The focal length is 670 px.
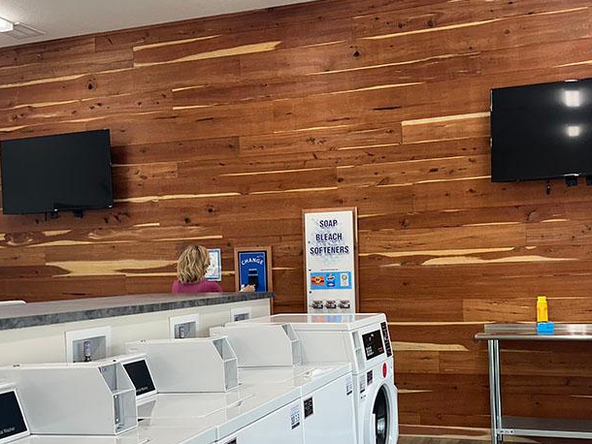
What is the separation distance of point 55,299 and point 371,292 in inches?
110

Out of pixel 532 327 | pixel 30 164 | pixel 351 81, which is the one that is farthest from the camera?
pixel 30 164

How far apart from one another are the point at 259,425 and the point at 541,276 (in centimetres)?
296

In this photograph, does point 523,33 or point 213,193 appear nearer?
point 523,33

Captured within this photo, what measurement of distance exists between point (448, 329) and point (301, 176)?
61.8 inches

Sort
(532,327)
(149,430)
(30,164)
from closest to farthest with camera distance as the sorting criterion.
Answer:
(149,430)
(532,327)
(30,164)

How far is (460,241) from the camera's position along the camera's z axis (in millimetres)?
4595

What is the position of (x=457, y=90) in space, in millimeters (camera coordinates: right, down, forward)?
(1121, -907, 4672)

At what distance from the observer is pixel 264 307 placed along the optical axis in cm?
410

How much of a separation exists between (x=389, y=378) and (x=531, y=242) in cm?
172

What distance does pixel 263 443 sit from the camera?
1.99 meters

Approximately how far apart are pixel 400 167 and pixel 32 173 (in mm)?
3151

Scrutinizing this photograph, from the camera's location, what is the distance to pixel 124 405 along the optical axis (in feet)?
6.01

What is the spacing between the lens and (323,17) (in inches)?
201

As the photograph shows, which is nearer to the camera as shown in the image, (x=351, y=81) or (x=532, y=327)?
(x=532, y=327)

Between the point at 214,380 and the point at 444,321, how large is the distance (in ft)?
8.65

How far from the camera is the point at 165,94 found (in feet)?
18.3

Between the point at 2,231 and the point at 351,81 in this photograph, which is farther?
the point at 2,231

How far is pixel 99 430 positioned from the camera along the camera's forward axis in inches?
70.4

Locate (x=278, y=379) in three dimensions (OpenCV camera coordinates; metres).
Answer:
(-0.07, 0.59, 2.49)

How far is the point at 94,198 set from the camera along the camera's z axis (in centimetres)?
568

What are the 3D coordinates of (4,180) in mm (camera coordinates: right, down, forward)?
(-2463, -335, 6033)

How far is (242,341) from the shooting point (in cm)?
289
